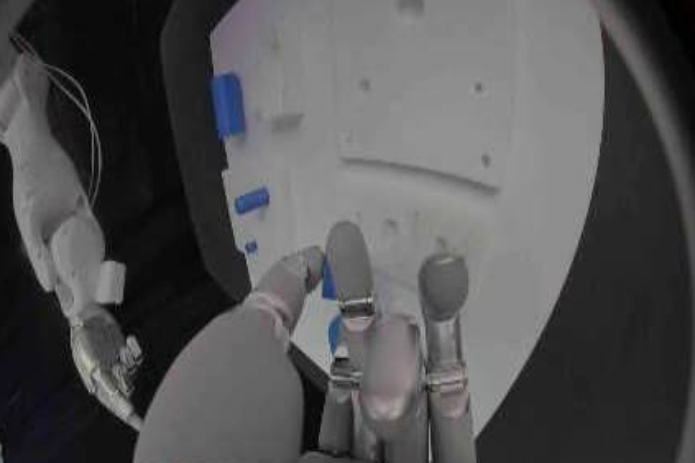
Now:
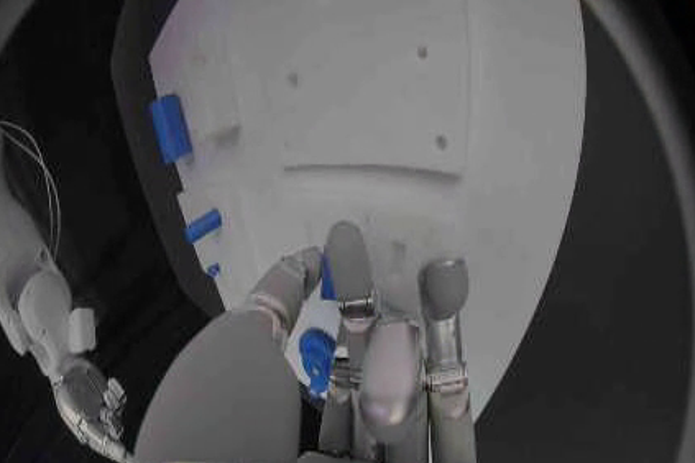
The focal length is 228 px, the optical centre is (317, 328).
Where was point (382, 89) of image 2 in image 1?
[440, 108]
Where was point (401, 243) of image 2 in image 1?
[444, 243]
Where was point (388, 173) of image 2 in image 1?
[437, 179]
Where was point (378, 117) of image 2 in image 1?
[435, 130]
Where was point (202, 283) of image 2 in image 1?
[232, 263]
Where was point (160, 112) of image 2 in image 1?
[219, 89]
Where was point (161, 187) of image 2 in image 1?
[203, 163]
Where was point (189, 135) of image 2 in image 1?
[245, 115]
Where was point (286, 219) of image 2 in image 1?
[336, 207]
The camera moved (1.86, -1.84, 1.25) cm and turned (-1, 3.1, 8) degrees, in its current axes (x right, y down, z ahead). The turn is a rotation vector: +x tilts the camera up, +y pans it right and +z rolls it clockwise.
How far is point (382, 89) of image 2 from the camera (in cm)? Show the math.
Match in image 1: (440, 108)
Lens distortion: too large to triangulate
Depth ≈ 8.0 cm
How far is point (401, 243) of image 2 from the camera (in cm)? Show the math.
Match in image 1: (444, 243)
Lens distortion: too large to triangulate
Depth ≈ 11.5 cm
